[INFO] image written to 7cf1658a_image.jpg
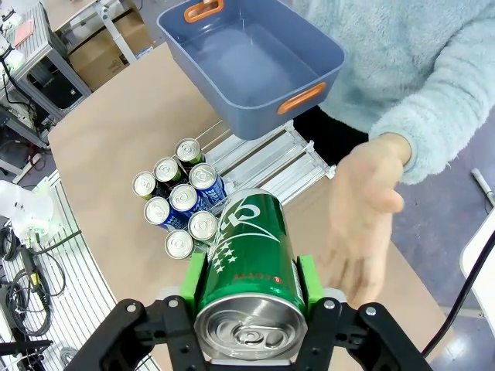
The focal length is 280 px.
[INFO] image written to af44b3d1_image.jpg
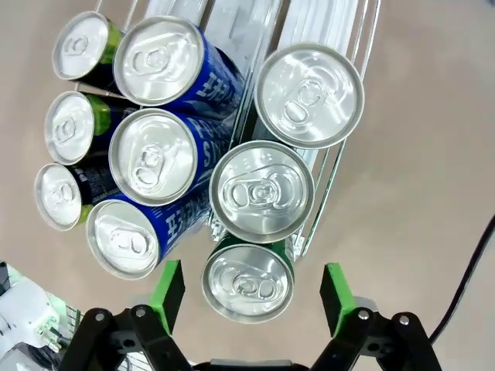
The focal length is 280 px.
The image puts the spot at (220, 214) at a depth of 0.141m.
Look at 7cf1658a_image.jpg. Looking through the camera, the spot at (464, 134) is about 0.302m away.
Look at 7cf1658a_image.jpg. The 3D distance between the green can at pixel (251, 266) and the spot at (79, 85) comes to 2.023m.
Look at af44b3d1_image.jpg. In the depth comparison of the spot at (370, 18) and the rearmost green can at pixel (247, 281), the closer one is the rearmost green can at pixel (247, 281).
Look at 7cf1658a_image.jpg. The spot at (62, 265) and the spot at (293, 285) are 0.938m apart.
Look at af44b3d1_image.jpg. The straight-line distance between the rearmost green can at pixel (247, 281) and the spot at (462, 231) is 0.280m.
